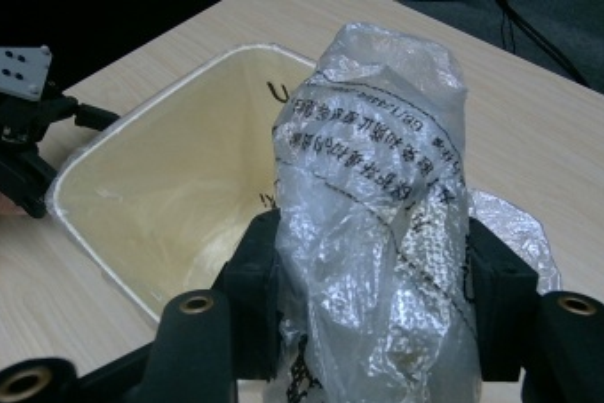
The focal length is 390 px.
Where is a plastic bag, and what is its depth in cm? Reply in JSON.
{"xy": [379, 366], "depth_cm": 6.8}
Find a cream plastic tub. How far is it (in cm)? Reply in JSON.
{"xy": [160, 192], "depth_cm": 25.4}
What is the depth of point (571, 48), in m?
1.499
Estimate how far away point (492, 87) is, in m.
0.426
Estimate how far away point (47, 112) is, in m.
0.334
